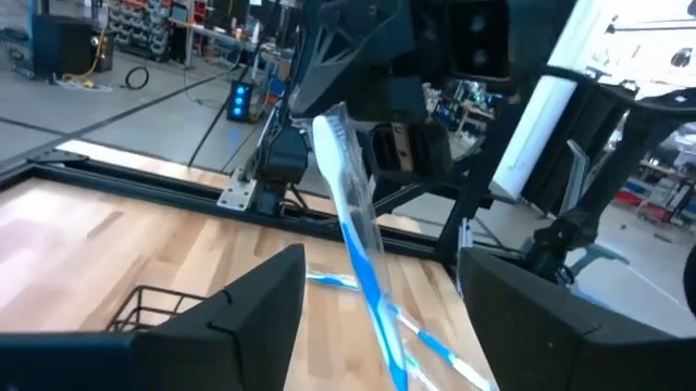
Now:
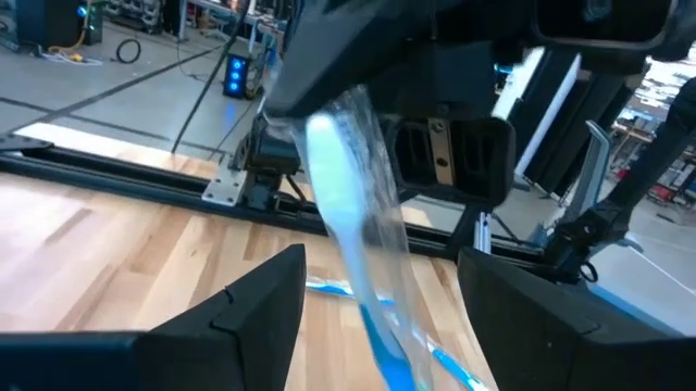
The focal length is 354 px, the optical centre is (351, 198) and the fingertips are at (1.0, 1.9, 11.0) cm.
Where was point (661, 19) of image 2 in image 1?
[506, 63]
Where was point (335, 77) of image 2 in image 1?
[328, 96]
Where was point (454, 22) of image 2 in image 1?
[401, 63]
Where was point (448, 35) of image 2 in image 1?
[398, 70]
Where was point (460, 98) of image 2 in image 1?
[406, 108]
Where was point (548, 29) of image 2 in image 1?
[462, 69]
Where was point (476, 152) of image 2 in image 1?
[426, 146]
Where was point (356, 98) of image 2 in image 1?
[340, 108]
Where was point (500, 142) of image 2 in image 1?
[440, 139]
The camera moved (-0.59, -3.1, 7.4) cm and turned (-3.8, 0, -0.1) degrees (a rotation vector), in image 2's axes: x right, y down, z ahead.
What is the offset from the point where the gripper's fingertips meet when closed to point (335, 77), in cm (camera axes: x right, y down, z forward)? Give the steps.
In image 1: (328, 96)
Lens distortion: small
Corrected for the turn = (328, 96) rotated by (3.8, 0, 0.1) degrees = (328, 70)
Shift in x = 328 - 335 = -7 px, too small to triangulate
Depth by eye ≈ 9.0 cm
Right of the camera = (x - centre x) × depth / focal length = (335 - 351) × 9.0 / 354 = -0.4 cm
Down from the camera = (y - centre y) × depth / focal length = (77 - 198) × 9.0 / 354 = -3.1 cm
Offset = (right, down, depth) - fingertips = (-0.4, -3.1, 9.0) - (1.0, 1.9, 11.0) = (-1.4, -5.0, -2.0) cm
Between the fingers? no
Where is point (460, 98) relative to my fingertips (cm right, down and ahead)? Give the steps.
In image 1: (406, 108)
Lens distortion: small
Corrected for the turn = (406, 108) rotated by (3.8, 0, 0.1) degrees = (407, 83)
Shift in x = 407 - 460 = -53 px
Pixels from centre = 407 - 351 = 56 px
Depth = (focal length × move right - pixels from centre × move ahead) / shift = (354 × (-0.59) - 56 × 7.4) / (-53) = (-208.86 - 414.4) / (-53) = -623.26 / (-53) = 11.8 cm
Right of the camera = (x - centre x) × depth / focal length = (460 - 351) × 11.8 / 354 = 3.6 cm
Down from the camera = (y - centre y) × depth / focal length = (98 - 198) × 11.8 / 354 = -3.3 cm
Offset = (right, down, depth) - fingertips = (3.6, -3.3, 11.8) - (1.0, 1.9, 11.0) = (2.6, -5.2, 0.8) cm
Between the fingers? no
